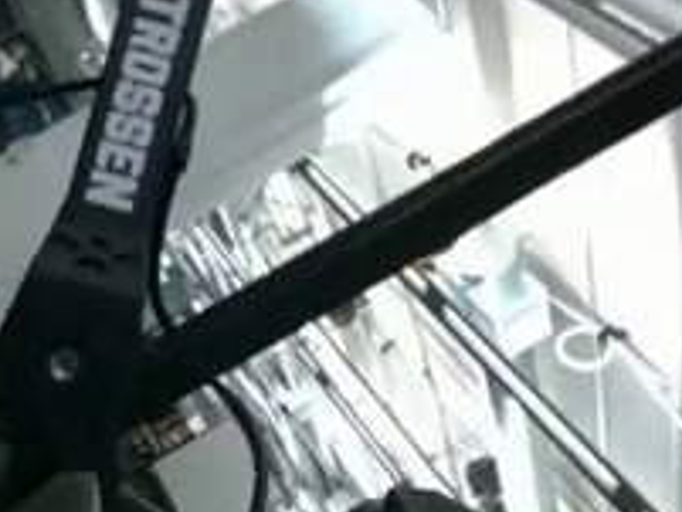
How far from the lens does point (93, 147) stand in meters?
0.434

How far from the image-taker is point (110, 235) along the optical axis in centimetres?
42.9

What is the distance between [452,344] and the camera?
5.032 m

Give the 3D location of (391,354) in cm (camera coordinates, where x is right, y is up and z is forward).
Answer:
(21.0, -45.5, 513.2)

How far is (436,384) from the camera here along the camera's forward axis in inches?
200.04

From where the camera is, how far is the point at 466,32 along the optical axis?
421.3cm

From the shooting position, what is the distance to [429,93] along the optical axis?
4.660 m

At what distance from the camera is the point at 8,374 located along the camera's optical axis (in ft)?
1.334

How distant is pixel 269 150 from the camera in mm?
4272

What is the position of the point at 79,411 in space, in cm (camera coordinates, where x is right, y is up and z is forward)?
(-10.0, -6.0, 40.9)

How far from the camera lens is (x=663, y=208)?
152.47 inches
